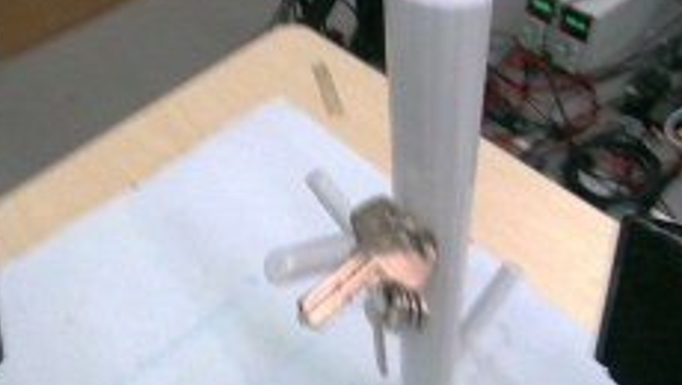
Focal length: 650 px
Roughly how far is pixel (621, 140) from pixel (594, 282) in the actual scene (centimetres)? -> 94.1 cm
Quick one: depth of pixel (200, 259) (centimetres)? -> 41.5 cm
How far off is pixel (594, 282) from whoever took this picture (centimetres)? -> 40.2 cm
